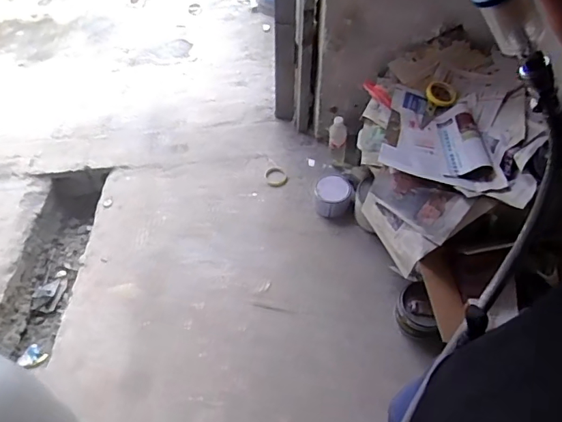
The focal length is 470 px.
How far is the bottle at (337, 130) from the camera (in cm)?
173.3
